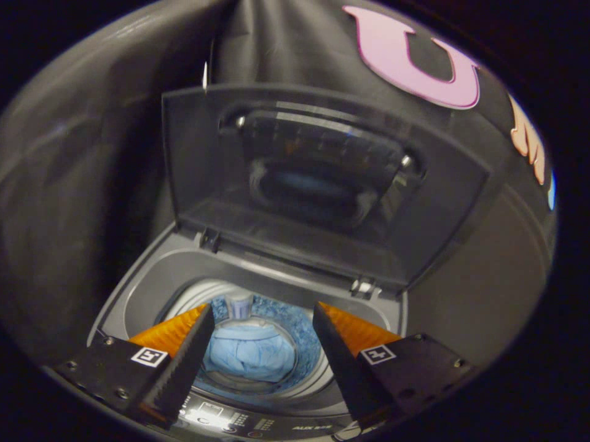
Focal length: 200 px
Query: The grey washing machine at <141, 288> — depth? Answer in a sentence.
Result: The photo places the grey washing machine at <141, 288> at a depth of 188 mm.
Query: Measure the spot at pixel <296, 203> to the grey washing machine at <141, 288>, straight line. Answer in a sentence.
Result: The actual distance between the spot at pixel <296, 203> and the grey washing machine at <141, 288> is close to 233 mm.
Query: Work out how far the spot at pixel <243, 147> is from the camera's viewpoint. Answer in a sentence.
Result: The spot at pixel <243, 147> has a depth from the camera of 189 mm.
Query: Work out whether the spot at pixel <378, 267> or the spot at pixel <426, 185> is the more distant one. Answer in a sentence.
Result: Depth comparison of the spot at pixel <378, 267> and the spot at pixel <426, 185>: the farther is the spot at pixel <378, 267>.
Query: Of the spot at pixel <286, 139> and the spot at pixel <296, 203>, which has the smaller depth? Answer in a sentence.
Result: Of the spot at pixel <286, 139> and the spot at pixel <296, 203>, the camera is closer to the spot at pixel <286, 139>.
